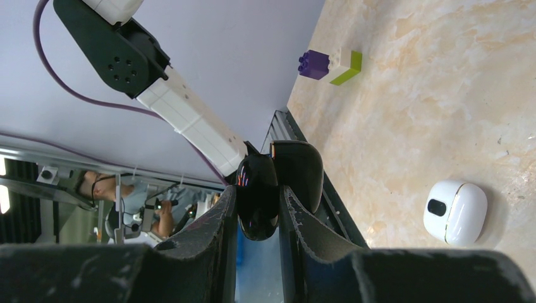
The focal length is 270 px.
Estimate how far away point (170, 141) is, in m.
0.80
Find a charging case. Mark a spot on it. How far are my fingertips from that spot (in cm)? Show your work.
Where the fingertips would meet: at (260, 191), depth ≈ 14.9 cm
Charging case: at (456, 203), depth ≈ 21.6 cm
Forward = object depth − fingertip depth = 21.6 − 14.9 = 6.7 cm
Right of the fingertips ≈ 15.5 cm
Down from the fingertips ≈ 2.0 cm
Total distance = √(forward² + right² + down²) = √(6.7² + 15.5² + 2.0²) = 17.0 cm
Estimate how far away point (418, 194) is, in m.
0.28
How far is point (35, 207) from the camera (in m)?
3.72
